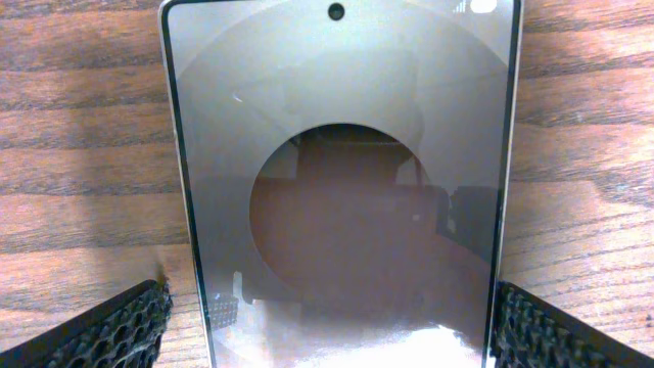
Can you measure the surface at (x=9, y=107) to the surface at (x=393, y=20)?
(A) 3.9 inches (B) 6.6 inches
(A)

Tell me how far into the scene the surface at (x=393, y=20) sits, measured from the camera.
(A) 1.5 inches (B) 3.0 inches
(B)

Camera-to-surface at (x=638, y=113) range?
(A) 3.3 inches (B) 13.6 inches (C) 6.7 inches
(A)

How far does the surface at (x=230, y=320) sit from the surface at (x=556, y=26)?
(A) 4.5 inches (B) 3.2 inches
(A)

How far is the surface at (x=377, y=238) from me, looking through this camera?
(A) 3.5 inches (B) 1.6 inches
(A)

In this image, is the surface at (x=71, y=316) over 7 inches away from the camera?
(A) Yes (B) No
(B)

